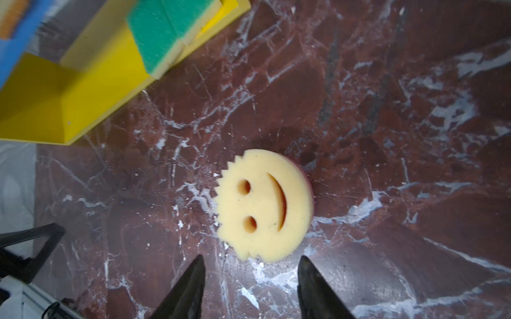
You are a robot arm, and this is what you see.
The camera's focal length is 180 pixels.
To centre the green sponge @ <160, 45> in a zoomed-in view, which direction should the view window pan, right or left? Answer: left
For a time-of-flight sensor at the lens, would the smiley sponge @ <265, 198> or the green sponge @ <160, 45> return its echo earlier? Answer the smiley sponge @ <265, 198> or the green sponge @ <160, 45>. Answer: the smiley sponge
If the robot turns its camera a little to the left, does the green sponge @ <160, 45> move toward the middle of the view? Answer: yes
